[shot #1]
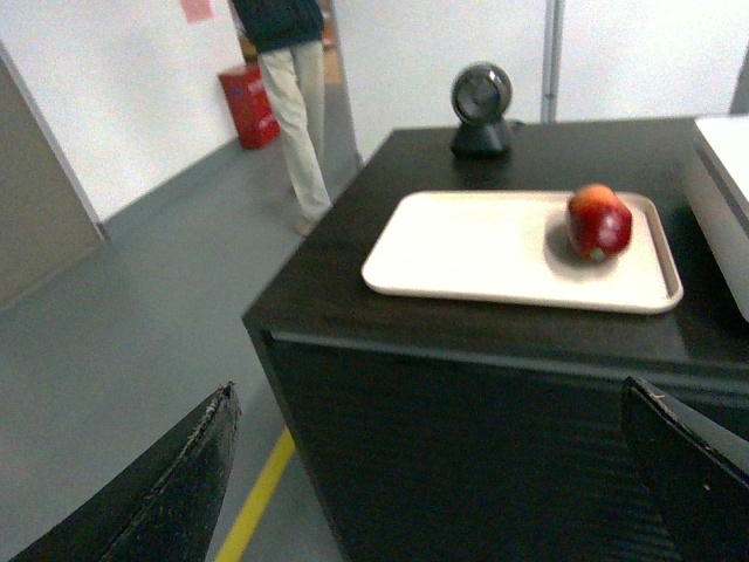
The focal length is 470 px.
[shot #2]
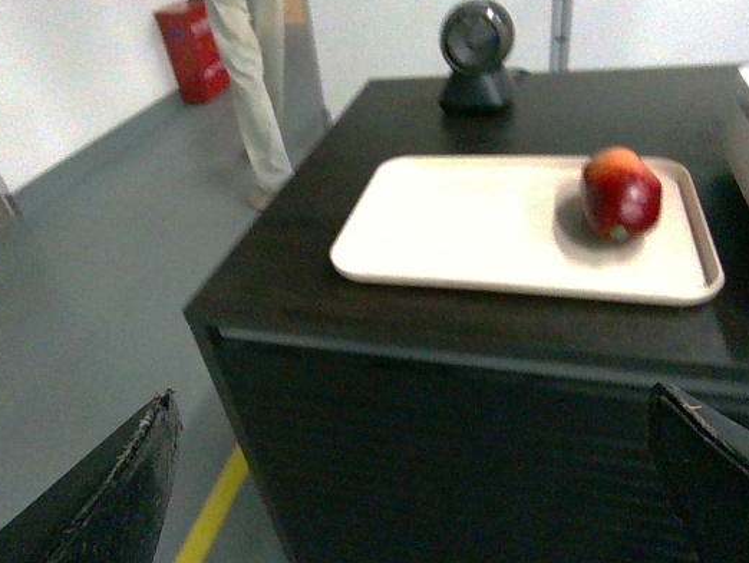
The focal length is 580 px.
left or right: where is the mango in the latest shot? Right.
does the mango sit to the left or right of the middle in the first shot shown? Right.
